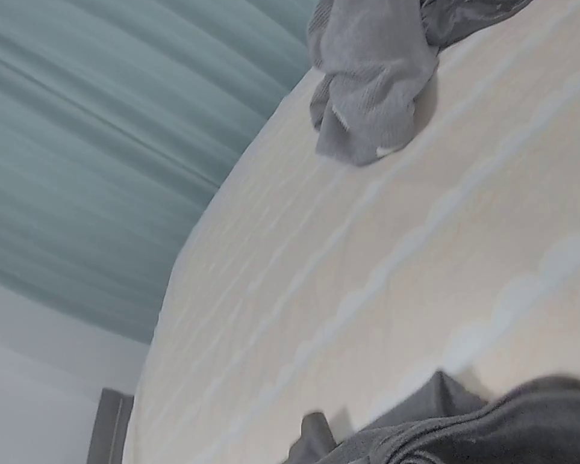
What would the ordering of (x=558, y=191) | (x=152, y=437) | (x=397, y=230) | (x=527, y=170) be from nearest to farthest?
(x=558, y=191)
(x=527, y=170)
(x=397, y=230)
(x=152, y=437)

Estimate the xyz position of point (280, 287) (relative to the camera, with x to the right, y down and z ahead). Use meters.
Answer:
(-0.009, 0.053, 0.303)

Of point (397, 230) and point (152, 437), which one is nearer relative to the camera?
point (397, 230)

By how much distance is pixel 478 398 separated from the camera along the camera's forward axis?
9.1cm

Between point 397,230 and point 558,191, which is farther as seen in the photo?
point 397,230

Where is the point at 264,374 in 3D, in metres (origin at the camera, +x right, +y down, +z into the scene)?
(-0.026, 0.119, 0.252)

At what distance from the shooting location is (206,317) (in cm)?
51.0

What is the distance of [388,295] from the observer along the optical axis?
0.559 ft

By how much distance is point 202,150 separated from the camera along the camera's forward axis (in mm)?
1555

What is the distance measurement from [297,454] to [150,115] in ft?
5.297

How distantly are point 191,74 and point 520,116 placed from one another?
1.468m

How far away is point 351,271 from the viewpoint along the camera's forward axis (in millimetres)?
215

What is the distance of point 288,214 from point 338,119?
12.9 centimetres

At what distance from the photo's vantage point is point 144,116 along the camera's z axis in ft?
4.775

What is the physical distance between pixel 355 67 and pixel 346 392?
0.240 m

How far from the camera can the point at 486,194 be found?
0.145 metres

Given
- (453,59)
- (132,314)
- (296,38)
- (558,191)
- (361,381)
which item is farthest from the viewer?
(132,314)

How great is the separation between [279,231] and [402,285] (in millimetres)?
238

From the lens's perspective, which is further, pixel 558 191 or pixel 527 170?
pixel 527 170

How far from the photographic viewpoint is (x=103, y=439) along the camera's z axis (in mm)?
1811

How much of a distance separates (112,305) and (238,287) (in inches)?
87.15

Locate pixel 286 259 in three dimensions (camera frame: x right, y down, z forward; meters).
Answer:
(-0.003, 0.028, 0.322)

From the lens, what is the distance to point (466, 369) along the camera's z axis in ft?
0.347
